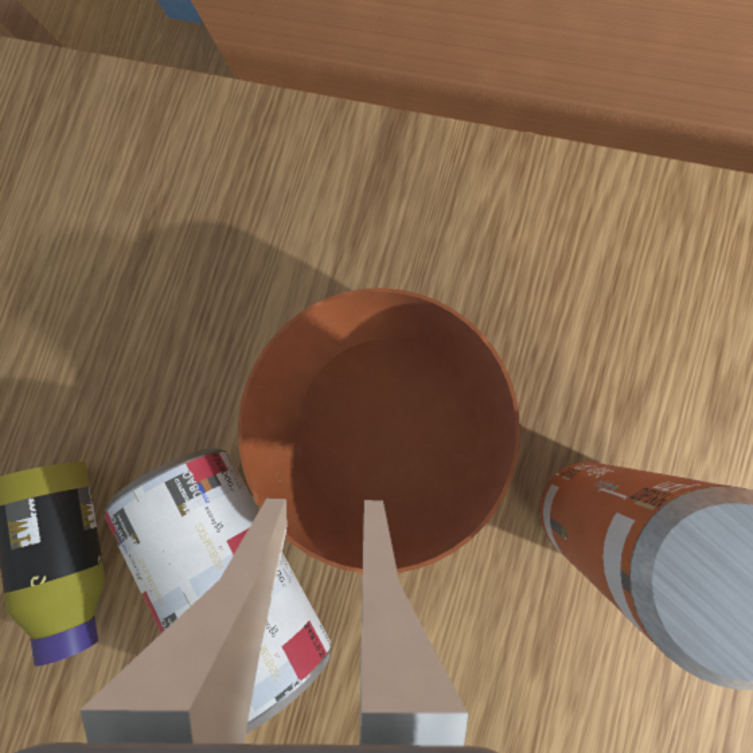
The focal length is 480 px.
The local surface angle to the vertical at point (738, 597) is 90°.
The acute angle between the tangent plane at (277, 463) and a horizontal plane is 73°.
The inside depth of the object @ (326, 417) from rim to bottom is 5 centimeters.
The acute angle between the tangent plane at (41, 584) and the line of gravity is 65°.
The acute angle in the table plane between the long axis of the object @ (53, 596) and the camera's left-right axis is 75°.
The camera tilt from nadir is 10°.
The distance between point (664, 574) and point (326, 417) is 18 centimeters.
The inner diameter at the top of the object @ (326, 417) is 13 centimeters.
